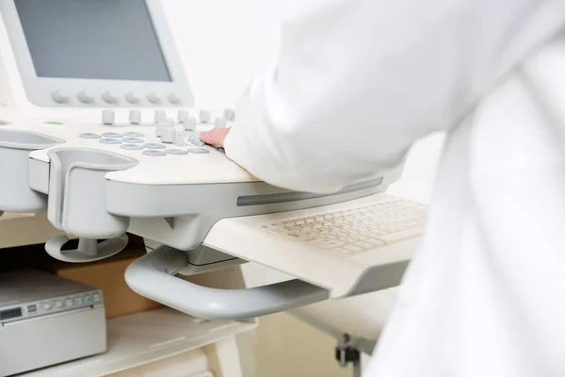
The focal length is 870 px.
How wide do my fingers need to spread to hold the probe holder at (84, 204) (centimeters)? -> 11
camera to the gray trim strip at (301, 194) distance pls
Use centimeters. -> 136
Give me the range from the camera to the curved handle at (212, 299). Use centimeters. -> 120
